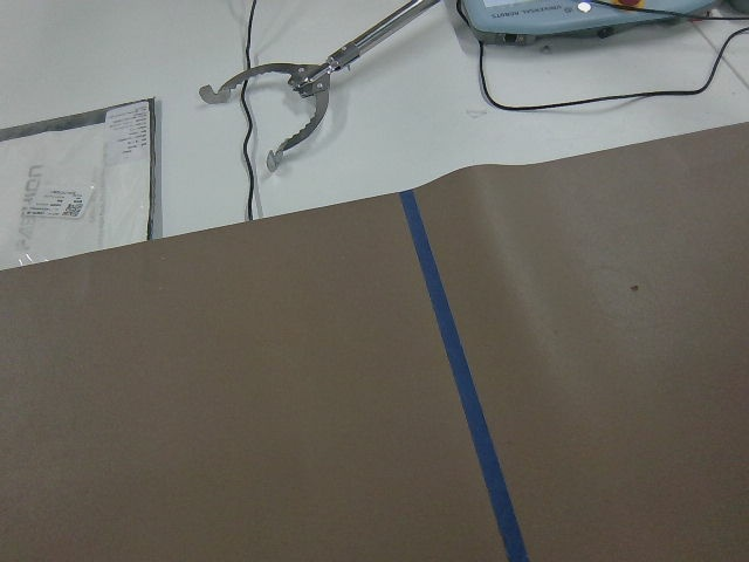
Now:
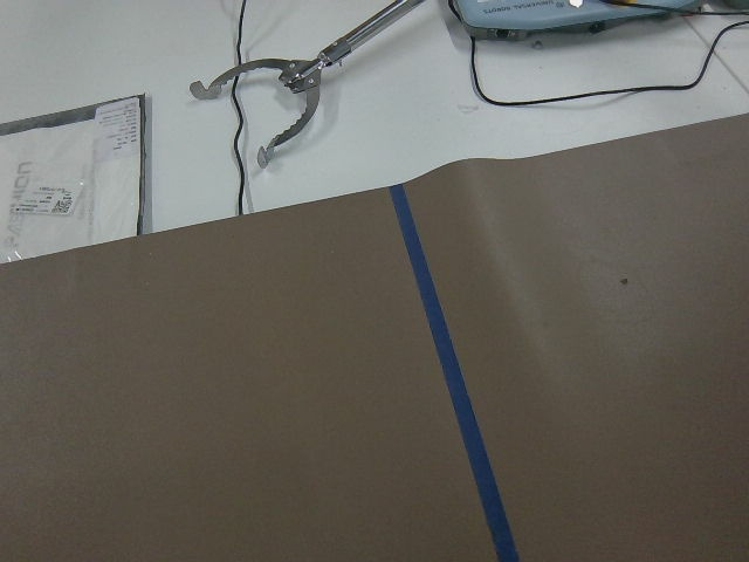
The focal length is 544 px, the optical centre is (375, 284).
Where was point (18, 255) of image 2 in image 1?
[29, 258]
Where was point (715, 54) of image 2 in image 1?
[724, 59]
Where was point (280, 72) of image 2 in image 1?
[289, 76]
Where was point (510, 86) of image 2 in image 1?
[519, 90]
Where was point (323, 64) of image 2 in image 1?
[332, 69]
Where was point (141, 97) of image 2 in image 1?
[150, 101]
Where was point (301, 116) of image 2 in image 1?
[310, 120]
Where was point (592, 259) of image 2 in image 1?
[602, 265]
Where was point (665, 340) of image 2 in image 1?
[675, 347]
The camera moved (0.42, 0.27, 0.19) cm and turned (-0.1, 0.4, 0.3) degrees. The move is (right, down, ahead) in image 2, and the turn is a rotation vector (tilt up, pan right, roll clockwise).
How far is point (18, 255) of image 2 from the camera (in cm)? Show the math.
Same point in image 1: (29, 258)
Lens distortion: small
Without the rotation = (29, 258) rotated by (0.1, -0.4, -0.3) degrees = (23, 259)
Disparity in x = 23 − 18 = 5 px, too small to triangulate
Depth by eye ≈ 51.6 cm
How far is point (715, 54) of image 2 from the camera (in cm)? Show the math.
Same point in image 1: (724, 59)
Lens distortion: small
Without the rotation = (724, 59) rotated by (0.1, -0.4, -0.3) degrees = (718, 57)
Disparity in x = 718 − 715 = 3 px, too small to triangulate
Depth by eye ≈ 60.8 cm
